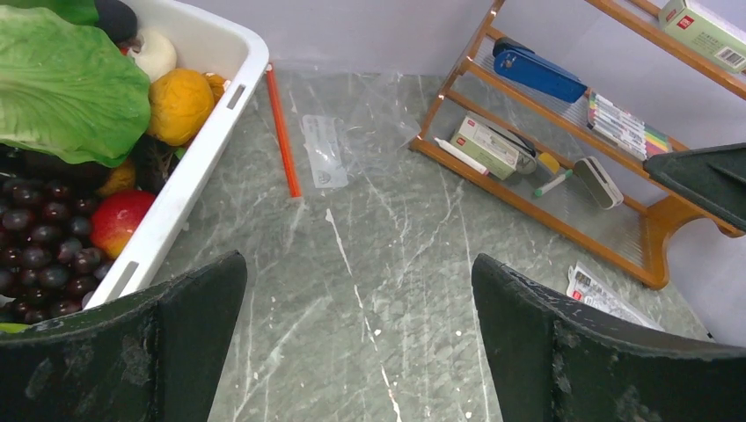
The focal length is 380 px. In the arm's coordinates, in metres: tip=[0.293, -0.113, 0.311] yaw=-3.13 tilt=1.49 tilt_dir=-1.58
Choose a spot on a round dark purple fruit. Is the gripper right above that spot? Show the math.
Round dark purple fruit: at (55, 274)
Where the gripper would land: (267, 388)
Gap right in the picture ≈ -0.187 m
Gap up in the picture ≈ 0.058 m
Picture right, in the arm's axes = (cos(yaw), sin(yaw)) = (cos(-3.13), sin(-3.13)) = (-1.000, -0.012)
Picture up, in the arm's axes = (-sin(yaw), cos(yaw)) = (0.012, -1.000)
Move = gap right * picture right + gap up * picture up = -0.187 * (-1.000, -0.012) + 0.058 * (0.012, -1.000) = (0.188, -0.056) m
New position = tip + move = (0.293, -0.113) + (0.188, -0.056) = (0.481, -0.169) m
Length of the move = sqrt(0.188^2 + (-0.056)^2) = 0.196 m
Lined up (within 0.02 m)? 0.196 >= 0.02, so no
